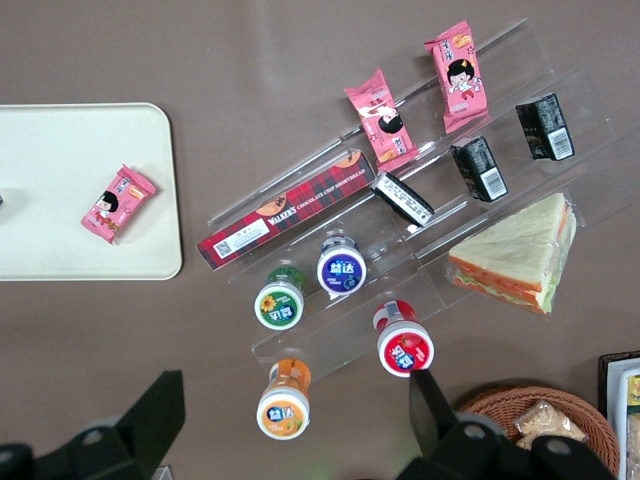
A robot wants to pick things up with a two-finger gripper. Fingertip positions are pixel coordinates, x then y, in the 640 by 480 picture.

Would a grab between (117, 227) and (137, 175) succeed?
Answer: No

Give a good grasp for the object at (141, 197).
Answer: [[103, 183], [151, 219]]

